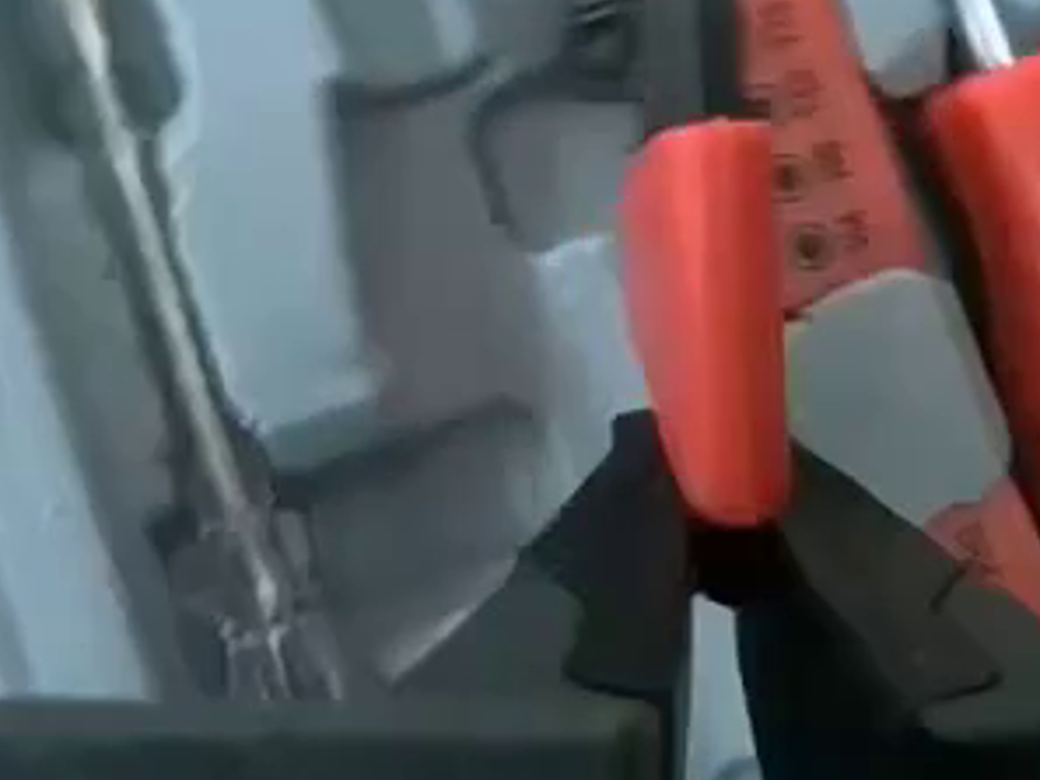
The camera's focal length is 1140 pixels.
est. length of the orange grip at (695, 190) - 0.030 meters
